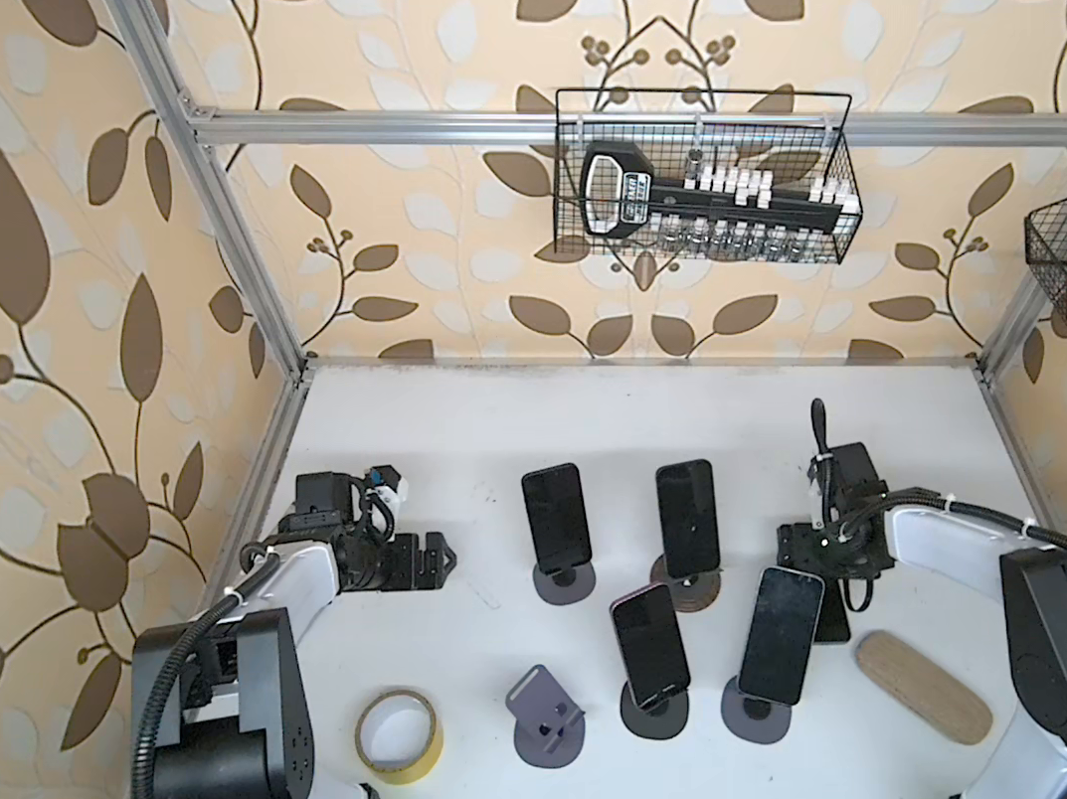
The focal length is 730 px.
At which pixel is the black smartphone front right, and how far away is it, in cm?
(784, 622), 80.9 cm
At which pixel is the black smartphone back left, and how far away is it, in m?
(557, 494), 0.875 m
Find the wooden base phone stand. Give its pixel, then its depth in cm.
(689, 593), 96.4 cm
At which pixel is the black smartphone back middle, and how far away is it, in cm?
(685, 488), 88.2 cm
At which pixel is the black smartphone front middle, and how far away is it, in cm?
(650, 637), 76.8 cm
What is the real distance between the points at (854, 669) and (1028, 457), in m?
0.519
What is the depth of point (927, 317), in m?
1.194
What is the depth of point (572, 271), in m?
1.126
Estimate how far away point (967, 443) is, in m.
1.126
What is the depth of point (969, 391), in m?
1.203
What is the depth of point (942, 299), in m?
1.160
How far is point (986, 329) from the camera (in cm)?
120.2
